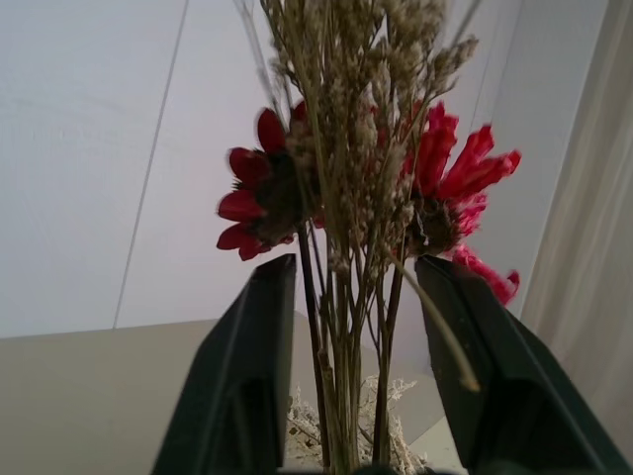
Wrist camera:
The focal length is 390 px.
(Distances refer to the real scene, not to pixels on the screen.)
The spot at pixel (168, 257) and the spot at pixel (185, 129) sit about 7.7 inches from each other.
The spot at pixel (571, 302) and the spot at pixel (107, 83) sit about 54.8 inches from each other.
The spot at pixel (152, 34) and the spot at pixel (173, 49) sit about 1.3 inches from each other.
